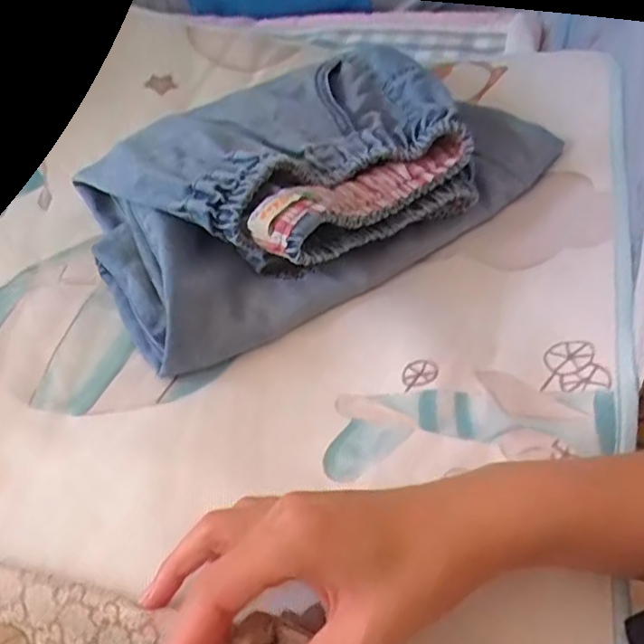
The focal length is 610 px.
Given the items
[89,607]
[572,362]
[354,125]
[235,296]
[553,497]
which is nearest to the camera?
[553,497]

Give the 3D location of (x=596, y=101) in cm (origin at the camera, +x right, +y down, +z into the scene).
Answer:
(21.4, -17.1, 47.8)

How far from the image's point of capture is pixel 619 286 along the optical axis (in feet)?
1.11

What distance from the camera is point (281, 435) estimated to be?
0.34 metres

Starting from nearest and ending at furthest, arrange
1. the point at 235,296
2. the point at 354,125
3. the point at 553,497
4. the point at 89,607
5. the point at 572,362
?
1. the point at 553,497
2. the point at 89,607
3. the point at 572,362
4. the point at 235,296
5. the point at 354,125

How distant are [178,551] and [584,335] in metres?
0.24

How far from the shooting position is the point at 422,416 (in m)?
0.33

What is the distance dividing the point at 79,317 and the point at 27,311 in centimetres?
3.9

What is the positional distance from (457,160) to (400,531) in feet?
0.82

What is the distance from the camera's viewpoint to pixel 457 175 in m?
0.40

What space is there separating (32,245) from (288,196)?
0.21 meters

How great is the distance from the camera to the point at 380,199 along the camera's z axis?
38.9cm

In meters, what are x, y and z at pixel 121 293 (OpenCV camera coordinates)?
(-0.126, -0.018, 0.387)

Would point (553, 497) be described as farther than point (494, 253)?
No

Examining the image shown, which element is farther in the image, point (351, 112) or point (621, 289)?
point (351, 112)

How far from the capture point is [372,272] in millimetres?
394

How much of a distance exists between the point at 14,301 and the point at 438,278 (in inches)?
11.13

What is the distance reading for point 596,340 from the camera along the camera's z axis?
332mm

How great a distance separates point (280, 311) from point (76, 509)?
0.15m

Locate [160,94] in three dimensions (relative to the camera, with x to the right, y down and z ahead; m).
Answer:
(-0.147, -0.206, 0.557)

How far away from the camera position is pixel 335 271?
0.39 metres

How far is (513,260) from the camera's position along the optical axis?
40.2 cm

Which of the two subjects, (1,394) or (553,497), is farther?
(1,394)
